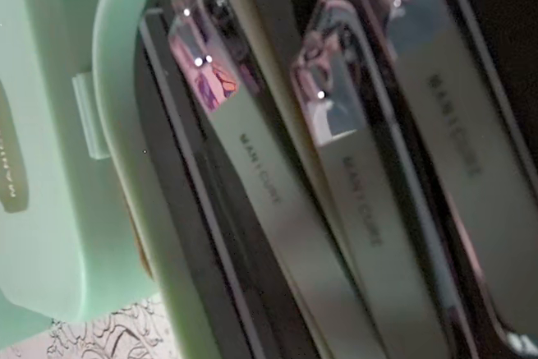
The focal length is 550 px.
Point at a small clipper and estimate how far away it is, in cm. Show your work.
Pixel: (419, 12)
Endpoints: (425, 148), (510, 114)
Span in pixels = √((510 - 425)² + (148 - 114)²) = 92 px
True span ≈ 1.1 cm
Distance = focal length × true span / span in pixels = 550 × 1.1 / 92 = 6.6 cm
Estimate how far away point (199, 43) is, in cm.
10.2
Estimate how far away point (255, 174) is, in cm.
10.0
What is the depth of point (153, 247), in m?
0.132
